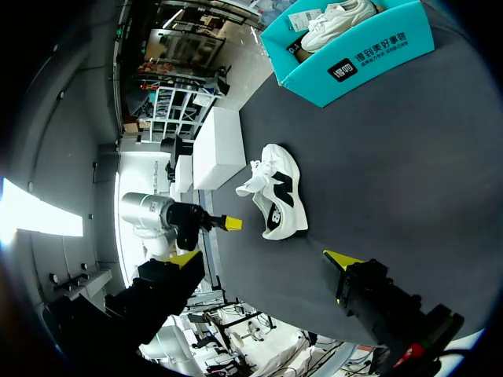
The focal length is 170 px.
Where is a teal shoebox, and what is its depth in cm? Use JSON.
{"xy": [308, 78], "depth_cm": 27.8}
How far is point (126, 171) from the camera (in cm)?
347.1
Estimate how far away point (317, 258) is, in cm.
40.9
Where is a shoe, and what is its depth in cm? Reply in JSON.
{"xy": [273, 184], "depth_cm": 43.3}
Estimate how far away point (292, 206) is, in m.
0.432
